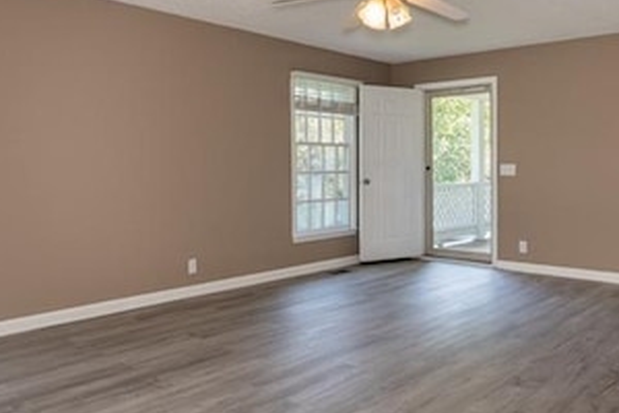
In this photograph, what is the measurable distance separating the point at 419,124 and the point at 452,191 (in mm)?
2242

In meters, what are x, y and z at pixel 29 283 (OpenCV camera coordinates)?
(-2.04, 0.55, 4.31)

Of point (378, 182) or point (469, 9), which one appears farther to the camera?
point (378, 182)

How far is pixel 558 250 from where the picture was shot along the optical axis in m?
6.49

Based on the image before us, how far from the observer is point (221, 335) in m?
4.23

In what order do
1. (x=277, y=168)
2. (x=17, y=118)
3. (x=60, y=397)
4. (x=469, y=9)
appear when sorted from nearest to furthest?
(x=60, y=397), (x=17, y=118), (x=469, y=9), (x=277, y=168)

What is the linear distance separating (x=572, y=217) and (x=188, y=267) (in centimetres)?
398

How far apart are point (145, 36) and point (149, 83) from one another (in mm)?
398

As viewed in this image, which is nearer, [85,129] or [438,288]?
[85,129]

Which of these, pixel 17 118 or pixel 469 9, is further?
pixel 469 9

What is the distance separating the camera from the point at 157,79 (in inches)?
199

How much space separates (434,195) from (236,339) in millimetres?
4954

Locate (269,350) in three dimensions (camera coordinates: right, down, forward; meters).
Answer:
(-0.27, 0.92, 3.90)

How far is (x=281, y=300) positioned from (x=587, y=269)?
3260mm

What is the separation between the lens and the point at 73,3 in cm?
444

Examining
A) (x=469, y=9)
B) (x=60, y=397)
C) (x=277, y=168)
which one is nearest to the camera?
(x=60, y=397)

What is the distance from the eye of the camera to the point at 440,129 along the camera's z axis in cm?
908

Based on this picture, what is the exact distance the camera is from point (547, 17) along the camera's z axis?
17.4 feet

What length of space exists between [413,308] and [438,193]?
439 centimetres

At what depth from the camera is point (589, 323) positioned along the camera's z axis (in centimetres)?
459

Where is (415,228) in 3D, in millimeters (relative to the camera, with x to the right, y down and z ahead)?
(1305, 253, 7506)

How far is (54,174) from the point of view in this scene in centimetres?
440

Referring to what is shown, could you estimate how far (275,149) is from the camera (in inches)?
243
